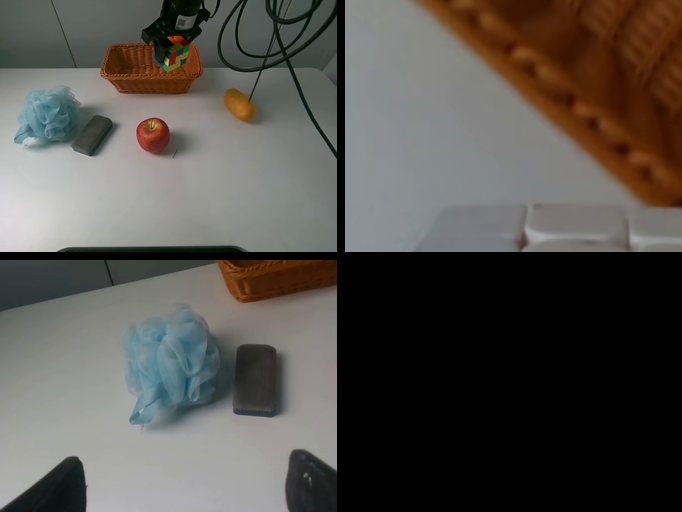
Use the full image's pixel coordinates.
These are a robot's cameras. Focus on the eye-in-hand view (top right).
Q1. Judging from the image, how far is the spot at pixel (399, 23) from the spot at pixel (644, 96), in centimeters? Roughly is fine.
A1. 12

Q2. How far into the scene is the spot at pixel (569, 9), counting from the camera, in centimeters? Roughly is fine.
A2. 29

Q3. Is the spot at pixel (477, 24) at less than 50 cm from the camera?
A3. Yes.

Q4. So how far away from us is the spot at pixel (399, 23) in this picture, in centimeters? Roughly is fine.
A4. 31

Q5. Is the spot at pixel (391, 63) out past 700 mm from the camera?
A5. No.

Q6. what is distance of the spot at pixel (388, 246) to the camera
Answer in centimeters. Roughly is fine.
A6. 30

